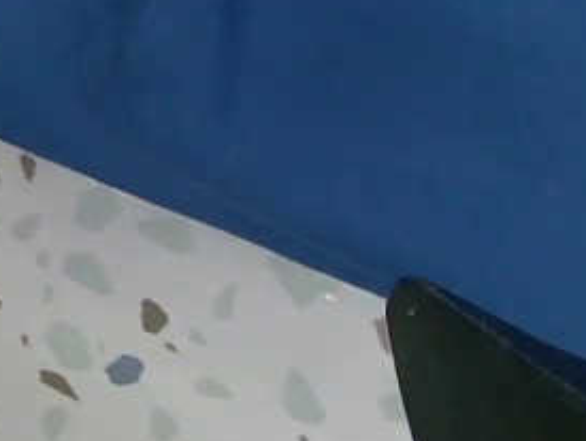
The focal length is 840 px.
3D distance between pixel (28,365) and pixel (461,265): 17 cm.
pixel (354,290) depth estimate: 30 cm.
dist pixel (354,290) to pixel (425,156): 7 cm.
pixel (28,365) z distance from camera: 32 cm.
straight-line distance pixel (465,263) to pixel (169,401): 13 cm.
